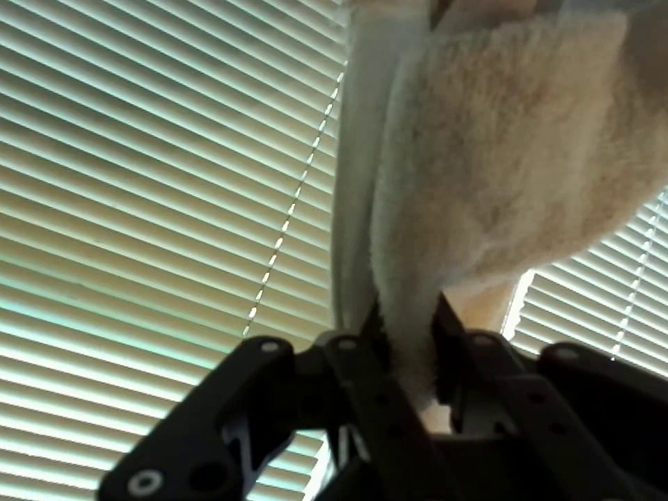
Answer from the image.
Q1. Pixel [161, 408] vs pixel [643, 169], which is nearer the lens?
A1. Looks like pixel [643, 169].

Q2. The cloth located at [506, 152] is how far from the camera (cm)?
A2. It's 14.3 cm away.

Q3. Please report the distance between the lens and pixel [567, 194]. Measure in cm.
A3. Roughly 15.7 cm from the viewpoint.

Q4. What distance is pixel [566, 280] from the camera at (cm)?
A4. 72.7 cm or so.

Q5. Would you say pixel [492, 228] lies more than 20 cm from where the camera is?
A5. No

